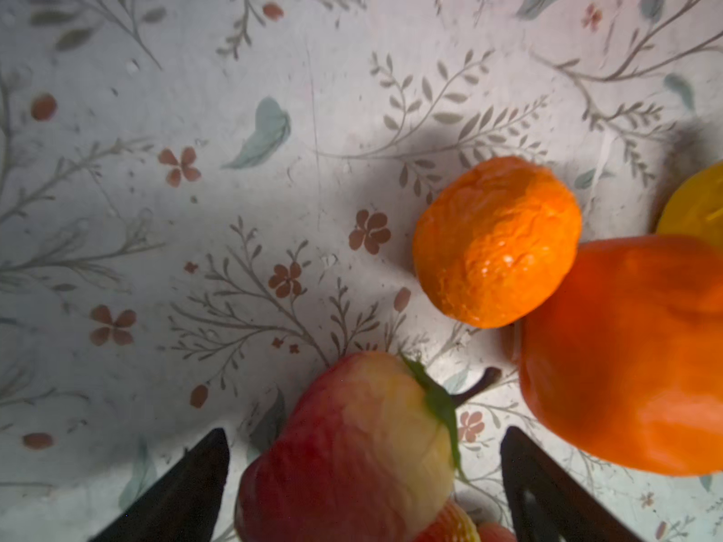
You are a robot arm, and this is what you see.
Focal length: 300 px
Where in the image can you see a red strawberry?
=> (351, 445)
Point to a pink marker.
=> Not found
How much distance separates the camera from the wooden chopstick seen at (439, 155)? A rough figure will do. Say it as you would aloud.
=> Not found
